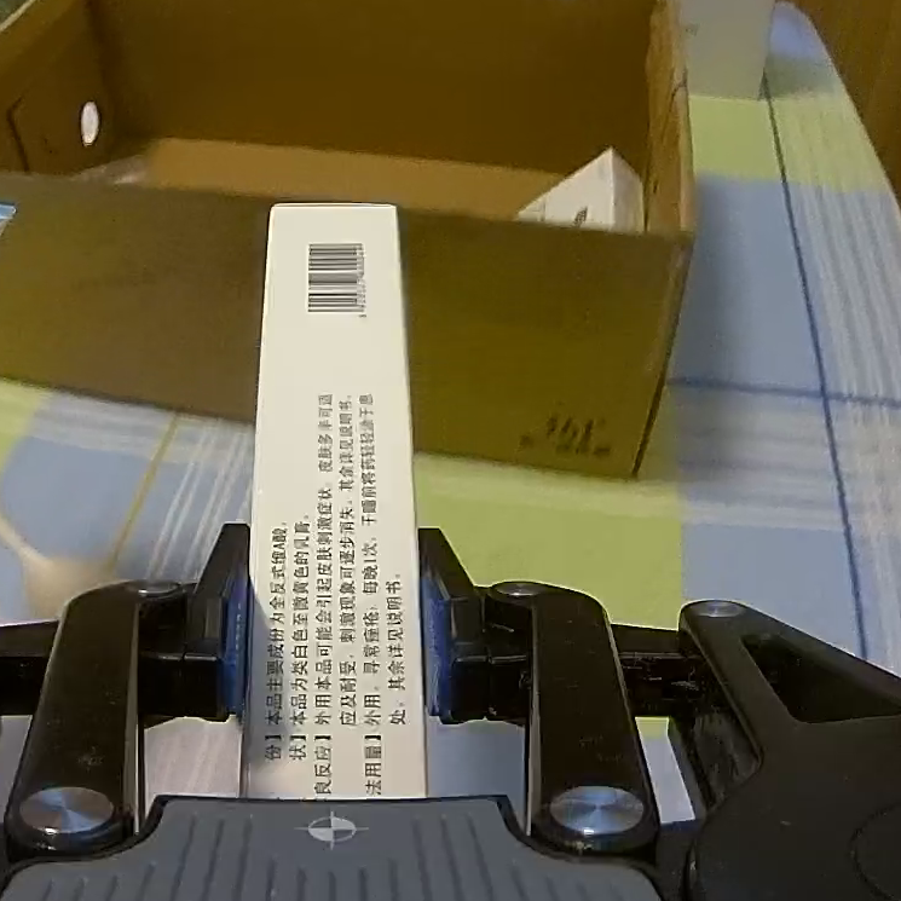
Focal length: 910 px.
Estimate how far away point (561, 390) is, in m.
0.33
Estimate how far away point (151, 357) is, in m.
0.38
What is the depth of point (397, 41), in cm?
47.6
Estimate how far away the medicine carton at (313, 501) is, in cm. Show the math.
Physical span ≈ 2.3 cm
Edge pixels: (252, 501), (415, 501)
Apparent span = 415 - 252 = 163 px
Distance from the camera = focal length × physical span / apparent span = 910 × 2.3 / 163 = 12.8 cm
